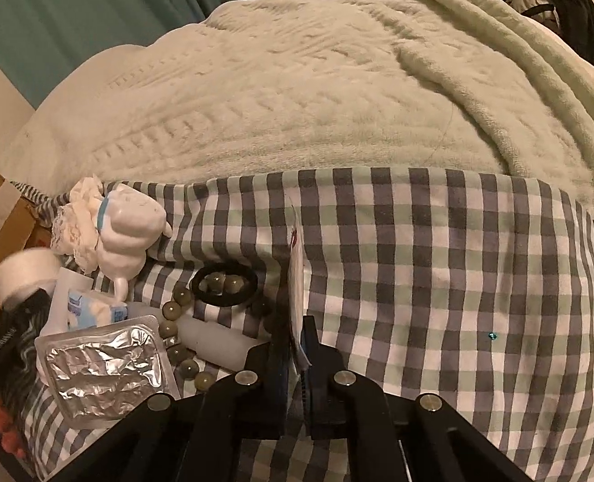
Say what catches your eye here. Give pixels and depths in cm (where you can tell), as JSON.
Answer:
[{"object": "white tube", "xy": [216, 341], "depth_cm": 14.3}, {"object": "fluffy blanket", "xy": [338, 83], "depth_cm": 17.1}, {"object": "black hair tie", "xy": [225, 284]}, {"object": "checked cloth", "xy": [451, 286], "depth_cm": 11.8}, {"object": "blue tissue pack", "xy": [84, 309], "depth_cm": 13.6}, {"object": "foil blister pack", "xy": [102, 368], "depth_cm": 12.2}]

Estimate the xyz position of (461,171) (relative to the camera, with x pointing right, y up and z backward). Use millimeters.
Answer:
(80, 34, -116)

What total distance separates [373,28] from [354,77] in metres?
0.11

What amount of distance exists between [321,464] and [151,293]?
0.497ft

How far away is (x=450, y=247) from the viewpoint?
12.0cm

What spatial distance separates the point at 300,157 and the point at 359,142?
33 millimetres

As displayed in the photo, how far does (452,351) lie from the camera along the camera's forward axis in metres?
0.11

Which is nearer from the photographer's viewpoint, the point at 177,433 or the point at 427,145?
the point at 177,433

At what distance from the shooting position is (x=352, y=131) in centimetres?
14.6

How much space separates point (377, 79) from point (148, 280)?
22.6 cm

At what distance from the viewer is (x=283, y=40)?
26.4 centimetres

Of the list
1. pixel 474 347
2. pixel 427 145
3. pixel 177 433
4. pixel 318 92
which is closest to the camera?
pixel 177 433

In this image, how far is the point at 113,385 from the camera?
12.2 cm

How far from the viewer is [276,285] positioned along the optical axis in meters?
0.16

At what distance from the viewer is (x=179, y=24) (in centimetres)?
133.2

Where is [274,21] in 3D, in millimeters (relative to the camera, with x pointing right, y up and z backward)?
(-29, 304, -299)

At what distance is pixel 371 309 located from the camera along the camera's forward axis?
0.448ft

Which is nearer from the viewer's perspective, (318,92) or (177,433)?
(177,433)
